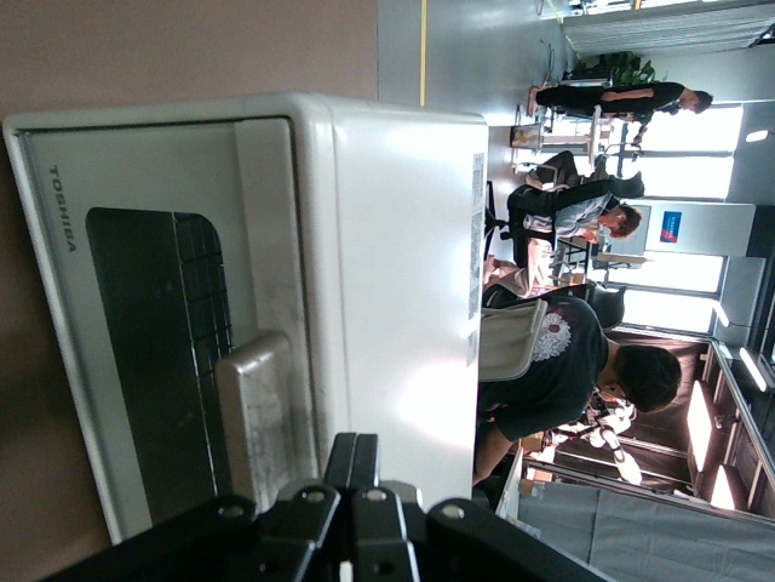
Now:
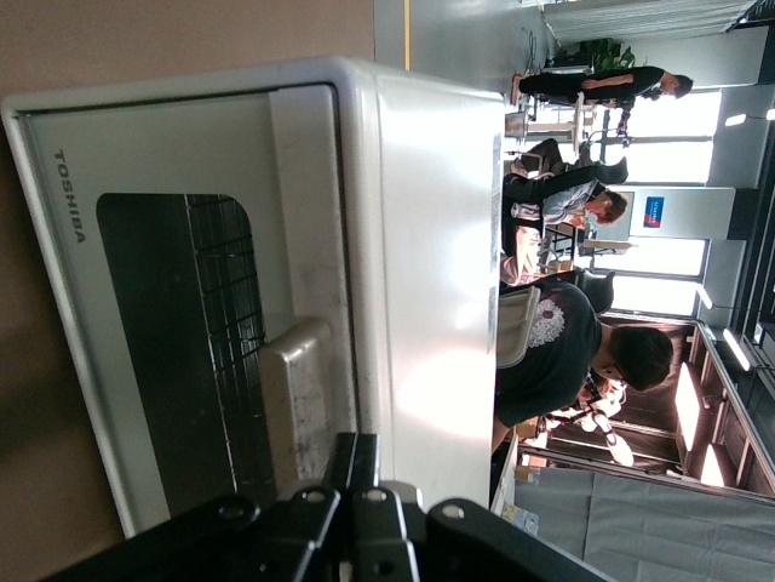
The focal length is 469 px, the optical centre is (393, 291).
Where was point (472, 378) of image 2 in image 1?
[449, 392]
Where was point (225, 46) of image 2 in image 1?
[226, 64]
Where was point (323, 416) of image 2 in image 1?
[280, 424]
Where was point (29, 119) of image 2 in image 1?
[28, 136]
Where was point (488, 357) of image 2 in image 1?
[468, 370]
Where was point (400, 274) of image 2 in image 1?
[360, 293]
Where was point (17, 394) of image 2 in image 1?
[11, 392]
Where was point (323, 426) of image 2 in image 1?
[280, 433]
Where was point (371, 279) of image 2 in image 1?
[326, 298]
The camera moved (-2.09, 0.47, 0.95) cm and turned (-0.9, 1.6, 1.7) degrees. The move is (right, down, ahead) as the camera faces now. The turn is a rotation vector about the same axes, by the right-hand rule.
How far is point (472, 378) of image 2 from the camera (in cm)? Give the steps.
Match in image 1: (449, 392)
Lens distortion: small
With the camera's turn undone = (449, 392) rotated by (0.9, -1.6, -1.7) degrees = (438, 383)
Shift in x = 438 - 472 = -34 px
Pixels from centre = 438 - 393 = 45 px
Depth = (focal length × move right - pixels from centre × move ahead) / shift = (469 × (-2.09) - 45 × 0.95) / (-34) = (-980.21 - 42.75) / (-34) = -1022.96 / (-34) = 30.1 cm
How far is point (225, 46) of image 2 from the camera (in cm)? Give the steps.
Match in image 1: (226, 64)
Lens distortion: small
With the camera's turn undone = (226, 64) rotated by (0.9, -1.6, -1.7) degrees = (203, 58)
Shift in x = 203 - 225 = -22 px
Pixels from centre = 203 - 393 = -190 px
Depth = (focal length × move right - pixels from centre × move ahead) / shift = (469 × (-2.09) - (-190) × 0.95) / (-22) = (-980.21 - (-180.5)) / (-22) = -799.71 / (-22) = 36.4 cm
